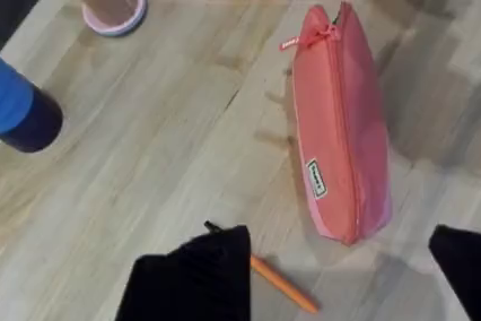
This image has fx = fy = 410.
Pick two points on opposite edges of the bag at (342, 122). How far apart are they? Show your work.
True size ≈ 8.2 cm
Edge pixels: (297, 131), (382, 115)
Size in pixels = sqrt((382 - 297)^2 + (131 - 115)^2) = 86 px
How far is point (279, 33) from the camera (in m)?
0.49
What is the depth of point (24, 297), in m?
0.45
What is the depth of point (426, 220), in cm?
41.2
